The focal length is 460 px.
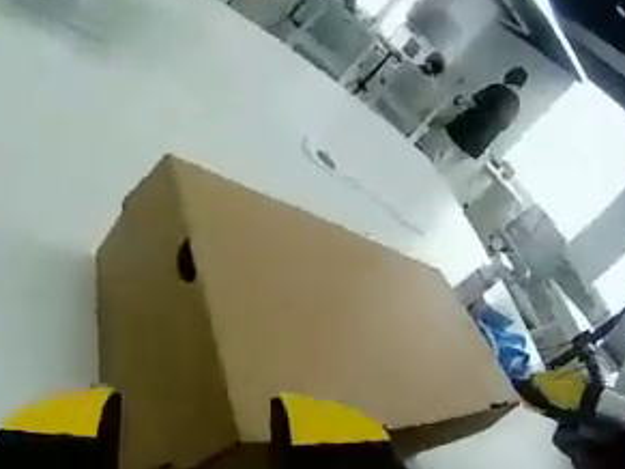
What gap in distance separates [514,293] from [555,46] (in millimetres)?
3535

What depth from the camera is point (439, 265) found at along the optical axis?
77.0 centimetres

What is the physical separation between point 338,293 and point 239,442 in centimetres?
10.9

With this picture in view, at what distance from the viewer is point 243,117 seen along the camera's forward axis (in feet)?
1.91

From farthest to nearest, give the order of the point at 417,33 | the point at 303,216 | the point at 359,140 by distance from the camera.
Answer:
the point at 417,33 > the point at 359,140 > the point at 303,216

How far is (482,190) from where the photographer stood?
14.933 feet

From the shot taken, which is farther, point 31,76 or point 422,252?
point 422,252

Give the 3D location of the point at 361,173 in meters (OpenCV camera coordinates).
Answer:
(0.088, -0.104, 0.785)

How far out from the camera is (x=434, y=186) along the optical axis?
1197 mm

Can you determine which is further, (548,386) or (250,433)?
(548,386)

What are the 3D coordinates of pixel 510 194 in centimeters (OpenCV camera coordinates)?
(205.1, -34.4, 433.5)

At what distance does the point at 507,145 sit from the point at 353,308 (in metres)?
5.35

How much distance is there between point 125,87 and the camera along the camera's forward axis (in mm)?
420

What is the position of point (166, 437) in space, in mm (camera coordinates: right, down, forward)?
(-51, 79, 154)

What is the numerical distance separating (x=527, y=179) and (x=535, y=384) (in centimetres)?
496.3

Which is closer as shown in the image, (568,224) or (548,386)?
(548,386)

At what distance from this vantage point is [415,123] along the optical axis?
3.31 metres

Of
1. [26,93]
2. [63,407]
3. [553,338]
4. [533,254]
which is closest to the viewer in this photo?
[63,407]

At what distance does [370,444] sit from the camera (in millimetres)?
91

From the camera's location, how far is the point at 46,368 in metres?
0.19

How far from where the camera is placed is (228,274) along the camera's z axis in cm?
18.4

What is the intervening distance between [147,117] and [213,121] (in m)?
0.11

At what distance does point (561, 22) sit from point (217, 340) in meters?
5.45
